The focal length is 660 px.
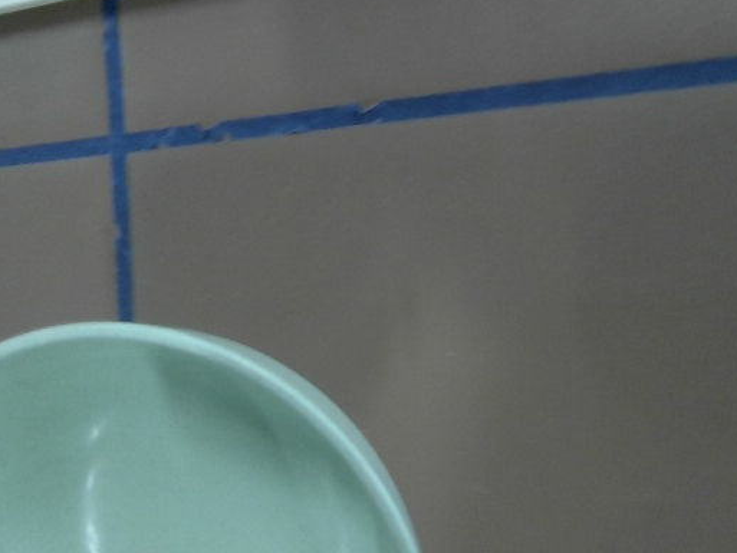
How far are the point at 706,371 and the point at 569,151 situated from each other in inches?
3.83

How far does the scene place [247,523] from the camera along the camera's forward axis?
191 millimetres

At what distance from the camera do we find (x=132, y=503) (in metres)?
0.194

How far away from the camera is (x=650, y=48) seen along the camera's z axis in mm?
251

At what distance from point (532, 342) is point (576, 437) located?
0.040 m

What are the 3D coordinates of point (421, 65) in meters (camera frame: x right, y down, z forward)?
(0.023, -0.090, 0.280)

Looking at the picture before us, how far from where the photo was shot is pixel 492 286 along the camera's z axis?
274mm

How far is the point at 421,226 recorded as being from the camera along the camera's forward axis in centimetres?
28.2

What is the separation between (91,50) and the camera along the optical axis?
336 mm

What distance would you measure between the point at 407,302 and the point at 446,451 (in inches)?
2.54

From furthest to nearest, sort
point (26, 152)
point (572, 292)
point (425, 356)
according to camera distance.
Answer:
point (26, 152) > point (425, 356) > point (572, 292)

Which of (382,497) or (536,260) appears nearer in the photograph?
(382,497)

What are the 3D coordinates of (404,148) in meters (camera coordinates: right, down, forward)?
(0.015, -0.055, 0.284)

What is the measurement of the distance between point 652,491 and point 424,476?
0.293ft

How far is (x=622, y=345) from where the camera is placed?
0.846 ft

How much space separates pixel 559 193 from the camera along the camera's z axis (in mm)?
264

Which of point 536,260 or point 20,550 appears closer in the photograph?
point 20,550

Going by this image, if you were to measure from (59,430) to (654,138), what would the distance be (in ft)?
0.746

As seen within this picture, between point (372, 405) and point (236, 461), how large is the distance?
0.354ft

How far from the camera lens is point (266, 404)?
0.625 ft

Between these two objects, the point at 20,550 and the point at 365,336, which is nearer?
the point at 20,550

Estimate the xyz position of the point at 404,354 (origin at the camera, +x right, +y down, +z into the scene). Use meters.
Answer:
(0.015, 0.033, 0.287)

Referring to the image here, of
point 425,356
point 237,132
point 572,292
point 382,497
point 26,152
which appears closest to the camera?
point 382,497
